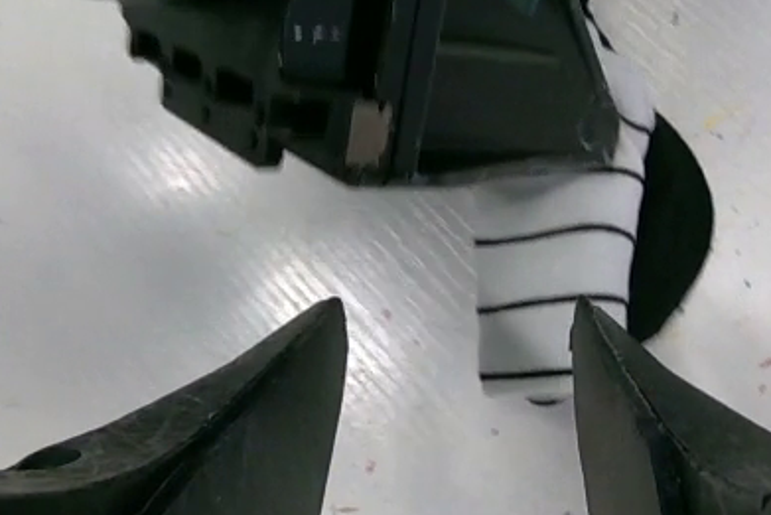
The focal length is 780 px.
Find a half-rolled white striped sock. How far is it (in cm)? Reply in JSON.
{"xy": [553, 231], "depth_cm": 20.6}
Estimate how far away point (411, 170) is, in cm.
12.9
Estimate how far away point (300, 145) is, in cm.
11.4
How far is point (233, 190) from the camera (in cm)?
23.3
